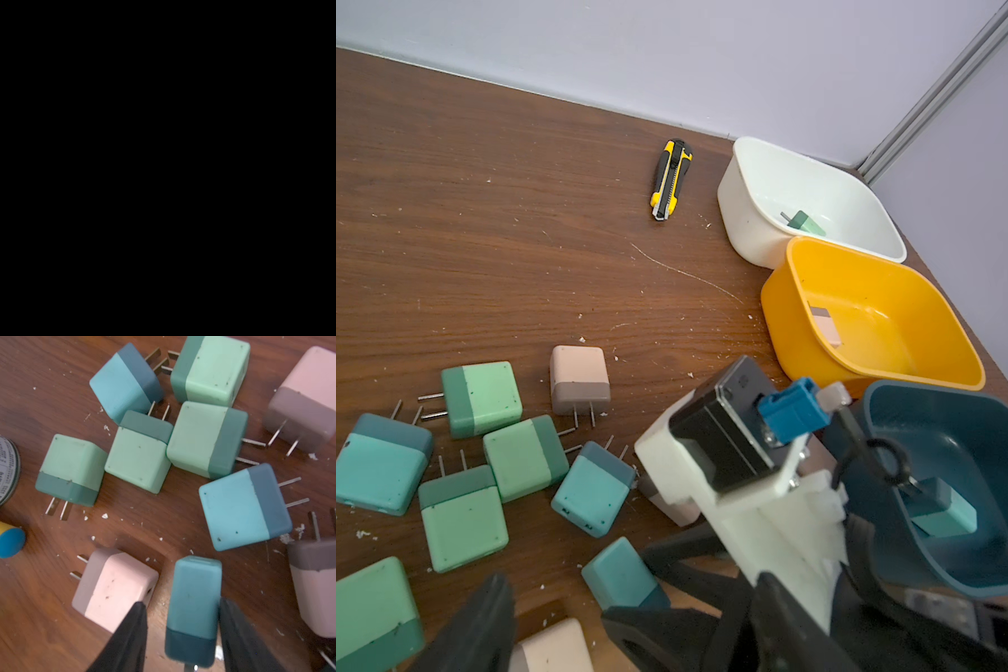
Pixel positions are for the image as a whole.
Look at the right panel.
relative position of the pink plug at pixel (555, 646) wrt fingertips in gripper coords 0.038 meters to the left, 0.122 meters down, 0.051 meters forward
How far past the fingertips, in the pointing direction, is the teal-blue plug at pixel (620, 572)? 0.080 meters
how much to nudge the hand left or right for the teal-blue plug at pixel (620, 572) 0.004 meters to the left
